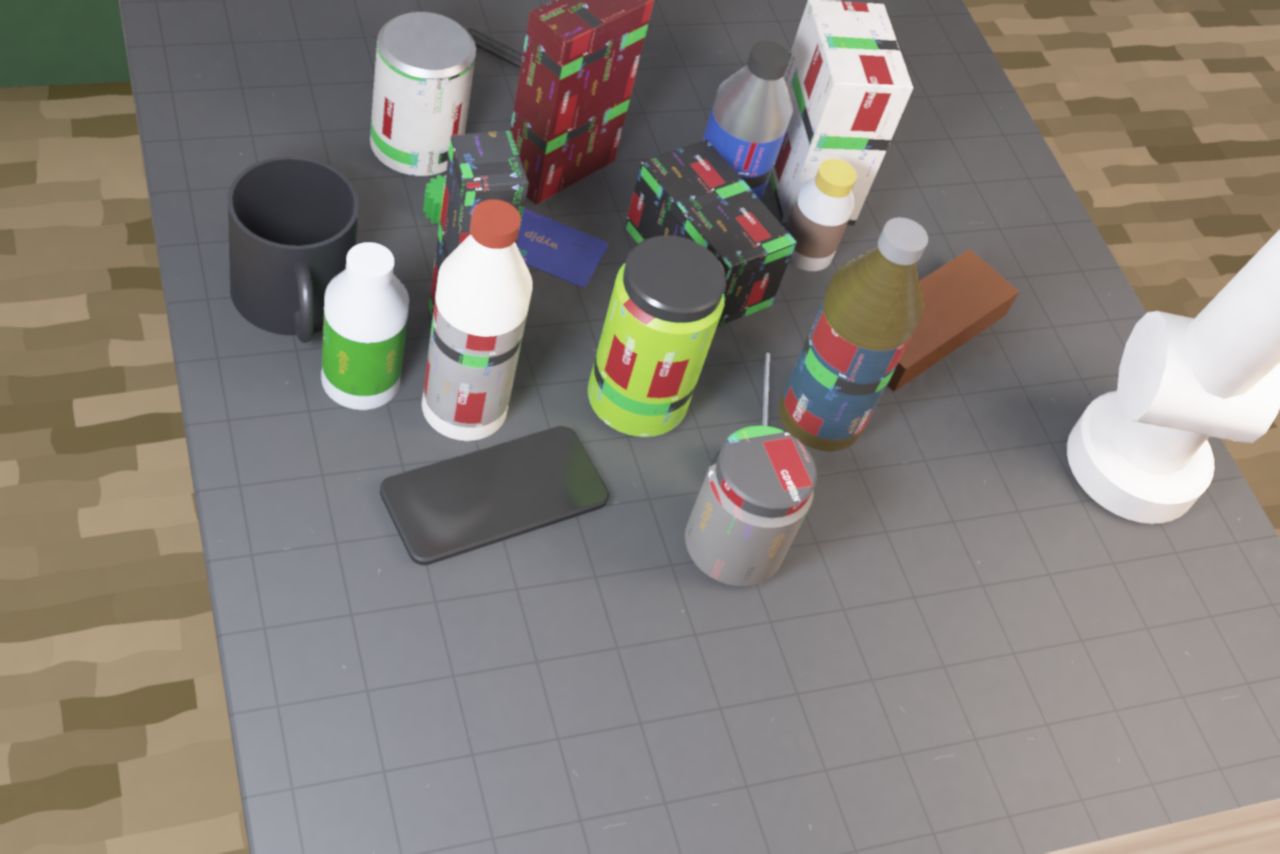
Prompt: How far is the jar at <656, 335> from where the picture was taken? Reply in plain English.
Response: 104.4 cm, roughly.

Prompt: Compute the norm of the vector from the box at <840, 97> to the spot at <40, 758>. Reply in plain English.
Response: Around 105.9 cm, point to point.

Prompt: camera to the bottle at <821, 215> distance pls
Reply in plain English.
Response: Roughly 122.3 cm.

